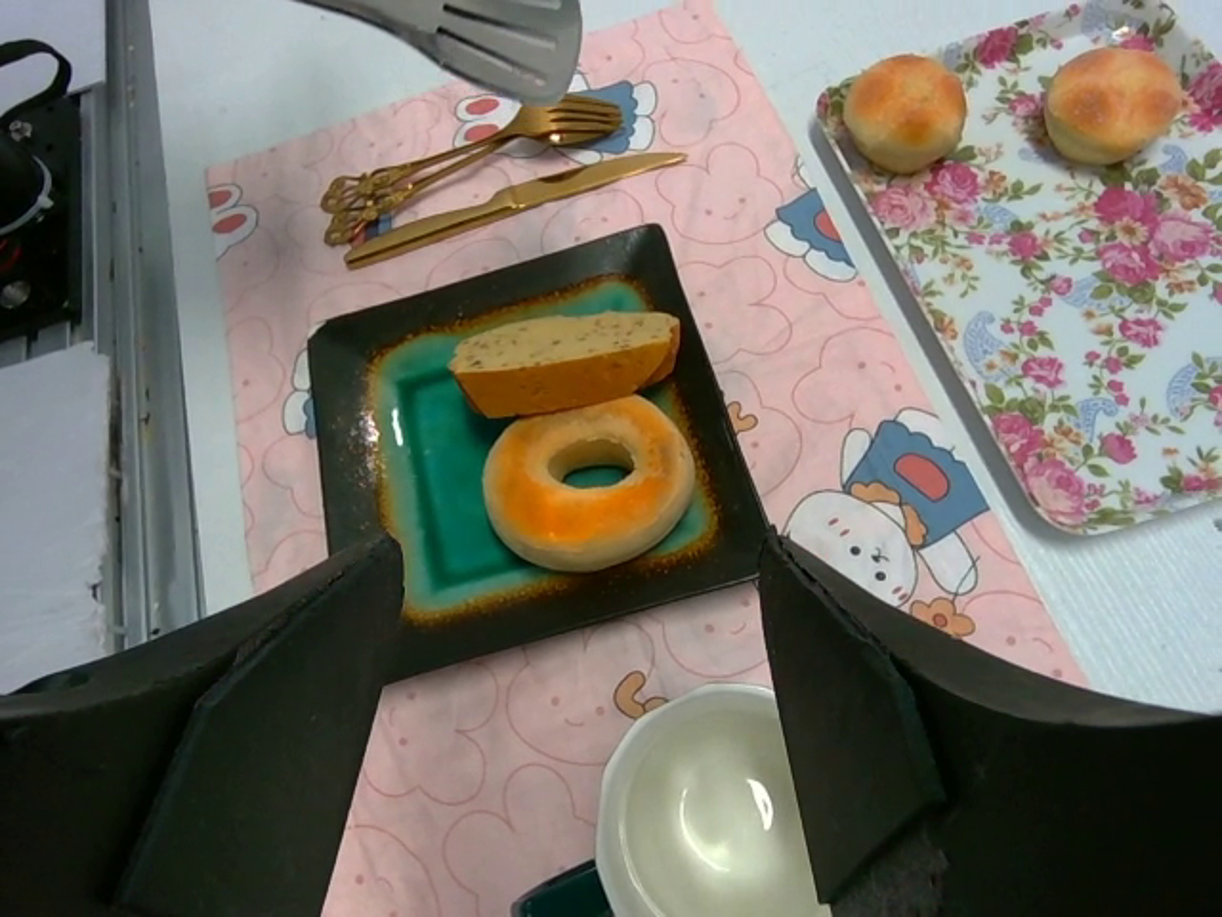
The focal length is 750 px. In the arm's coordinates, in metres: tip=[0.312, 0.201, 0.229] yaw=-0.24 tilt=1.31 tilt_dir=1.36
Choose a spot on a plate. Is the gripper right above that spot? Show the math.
Plate: at (405, 447)
Where the gripper would land: (647, 691)
Offset right in the image ≈ -0.126 m
Offset up in the image ≈ 0.125 m
Image right, in the arm's axes = (cos(yaw), sin(yaw)) = (cos(-0.24), sin(-0.24)) = (0.971, -0.238)
Image up, in the arm's axes = (-sin(yaw), cos(yaw)) = (0.238, 0.971)
Move = offset right × image right + offset up × image up = -0.126 × (0.971, -0.238) + 0.125 × (0.238, 0.971) = (-0.093, 0.151) m
New position = tip + move = (0.312, 0.201) + (-0.093, 0.151) = (0.219, 0.352) m
Length of the move = √((-0.093)² + 0.151²) = 0.177 m
Lined up (within 0.02 m)? 0.177 ≥ 0.02, so no
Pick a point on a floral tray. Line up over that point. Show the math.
Floral tray: at (1066, 285)
Where the gripper would land: (647, 691)
Offset right in the image ≈ 0.223 m
Offset up in the image ≈ 0.200 m
Image right, in the arm's axes = (cos(yaw), sin(yaw)) = (cos(-0.24), sin(-0.24)) = (0.971, -0.238)
Image up, in the arm's axes = (-sin(yaw), cos(yaw)) = (0.238, 0.971)
Move = offset right × image right + offset up × image up = 0.223 × (0.971, -0.238) + 0.200 × (0.238, 0.971) = (0.264, 0.141) m
New position = tip + move = (0.312, 0.201) + (0.264, 0.141) = (0.576, 0.342) m
Length of the move = √(0.264² + 0.141²) = 0.299 m
Lined up already (within 0.02 m)? 0.299 ≥ 0.02, so no
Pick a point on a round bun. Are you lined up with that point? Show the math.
Round bun: at (905, 106)
Where the gripper would land: (647, 691)
Offset right in the image ≈ 0.147 m
Offset up in the image ≈ 0.296 m
Image right, in the arm's axes = (cos(yaw), sin(yaw)) = (cos(-0.24), sin(-0.24)) = (0.971, -0.238)
Image up, in the arm's axes = (-sin(yaw), cos(yaw)) = (0.238, 0.971)
Move = offset right × image right + offset up × image up = 0.147 × (0.971, -0.238) + 0.296 × (0.238, 0.971) = (0.213, 0.252) m
New position = tip + move = (0.312, 0.201) + (0.213, 0.252) = (0.525, 0.453) m
Length of the move = √(0.213² + 0.252²) = 0.330 m
Lined up (within 0.02 m)? 0.330 ≥ 0.02, so no
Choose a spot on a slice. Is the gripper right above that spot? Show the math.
Slice: at (548, 363)
Where the gripper would land: (647, 691)
Offset right in the image ≈ -0.038 m
Offset up in the image ≈ 0.134 m
Image right, in the arm's axes = (cos(yaw), sin(yaw)) = (cos(-0.24), sin(-0.24)) = (0.971, -0.238)
Image up, in the arm's axes = (-sin(yaw), cos(yaw)) = (0.238, 0.971)
Move = offset right × image right + offset up × image up = -0.038 × (0.971, -0.238) + 0.134 × (0.238, 0.971) = (-0.005, 0.139) m
New position = tip + move = (0.312, 0.201) + (-0.005, 0.139) = (0.307, 0.340) m
Length of the move = √((-0.005)² + 0.139²) = 0.139 m
Lined up (within 0.02 m)? 0.139 ≥ 0.02, so no
